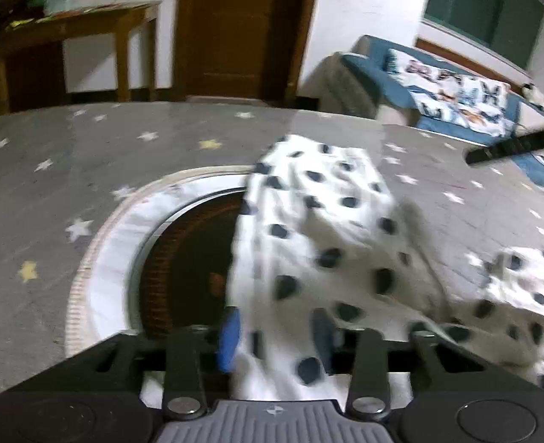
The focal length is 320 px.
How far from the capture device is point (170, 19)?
163.0 cm

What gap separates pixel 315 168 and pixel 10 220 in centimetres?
33.0

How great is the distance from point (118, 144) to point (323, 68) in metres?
1.958

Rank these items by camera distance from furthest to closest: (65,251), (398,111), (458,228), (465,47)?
1. (465,47)
2. (398,111)
3. (458,228)
4. (65,251)

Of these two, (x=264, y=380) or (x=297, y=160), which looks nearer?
(x=264, y=380)

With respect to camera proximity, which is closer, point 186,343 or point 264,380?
point 186,343

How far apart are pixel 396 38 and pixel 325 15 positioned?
539 millimetres

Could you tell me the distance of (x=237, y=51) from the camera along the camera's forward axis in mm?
2007

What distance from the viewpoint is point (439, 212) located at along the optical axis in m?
0.342

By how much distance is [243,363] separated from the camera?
0.577 feet

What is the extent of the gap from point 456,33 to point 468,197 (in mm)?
2821

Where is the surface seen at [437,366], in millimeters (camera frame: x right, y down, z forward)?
(44, 38, 69)

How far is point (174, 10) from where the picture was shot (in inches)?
62.73

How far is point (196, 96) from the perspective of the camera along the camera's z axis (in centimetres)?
217.6

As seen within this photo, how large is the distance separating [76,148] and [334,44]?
1.990 metres

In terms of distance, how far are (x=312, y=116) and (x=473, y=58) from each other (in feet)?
9.424

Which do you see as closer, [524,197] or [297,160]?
[297,160]

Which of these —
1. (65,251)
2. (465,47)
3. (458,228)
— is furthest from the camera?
(465,47)

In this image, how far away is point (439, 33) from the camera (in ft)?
6.953

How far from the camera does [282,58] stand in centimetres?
208.0

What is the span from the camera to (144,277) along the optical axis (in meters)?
0.218

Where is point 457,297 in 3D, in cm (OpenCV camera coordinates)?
(16.5, 6.6, 24.2)

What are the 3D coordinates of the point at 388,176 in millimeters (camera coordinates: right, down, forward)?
(146, -57, 378)
